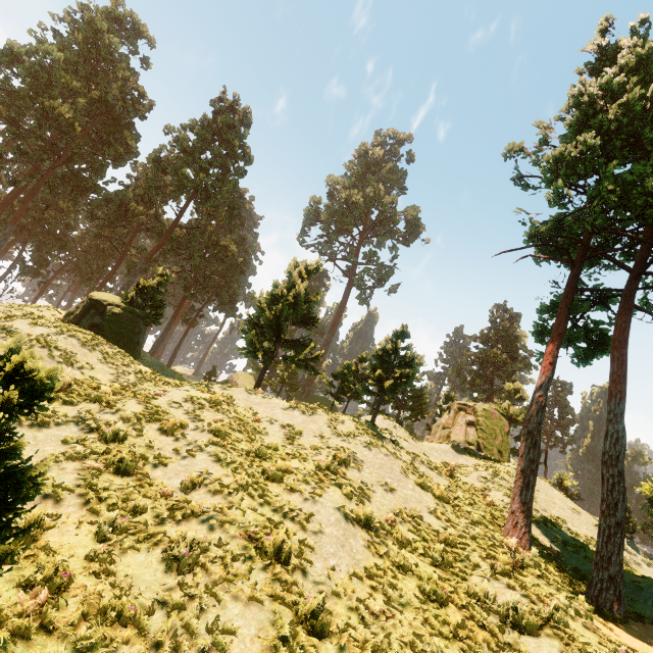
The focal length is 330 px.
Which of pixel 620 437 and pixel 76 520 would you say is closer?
pixel 76 520

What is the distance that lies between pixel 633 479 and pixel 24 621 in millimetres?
105313

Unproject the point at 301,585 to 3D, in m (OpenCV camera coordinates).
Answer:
(-0.48, 5.01, 6.33)

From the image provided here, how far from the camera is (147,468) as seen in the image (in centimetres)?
855

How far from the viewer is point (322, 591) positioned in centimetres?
641

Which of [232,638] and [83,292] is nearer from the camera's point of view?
[232,638]

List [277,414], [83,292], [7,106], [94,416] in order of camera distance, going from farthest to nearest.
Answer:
[83,292] > [7,106] > [277,414] > [94,416]

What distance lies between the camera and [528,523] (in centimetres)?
1081

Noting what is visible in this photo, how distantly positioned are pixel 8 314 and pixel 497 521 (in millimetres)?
25144

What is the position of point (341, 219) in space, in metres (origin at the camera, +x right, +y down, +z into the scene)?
(2.61, -18.78, 57.50)

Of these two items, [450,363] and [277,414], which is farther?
[450,363]

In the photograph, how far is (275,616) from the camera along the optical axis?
5438mm

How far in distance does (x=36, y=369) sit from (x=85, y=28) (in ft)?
181

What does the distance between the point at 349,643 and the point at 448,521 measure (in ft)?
23.5

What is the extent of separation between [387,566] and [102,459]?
7410mm

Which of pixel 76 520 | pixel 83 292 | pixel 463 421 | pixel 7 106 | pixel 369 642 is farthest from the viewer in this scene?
pixel 83 292

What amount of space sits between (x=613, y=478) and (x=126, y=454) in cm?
1418

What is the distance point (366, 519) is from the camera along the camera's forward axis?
358 inches

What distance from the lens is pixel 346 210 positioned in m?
58.0

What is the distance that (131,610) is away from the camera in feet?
15.9

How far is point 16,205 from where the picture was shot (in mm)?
40219

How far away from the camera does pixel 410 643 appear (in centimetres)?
575

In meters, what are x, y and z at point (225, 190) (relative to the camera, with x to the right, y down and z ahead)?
(-10.32, -13.99, 33.53)
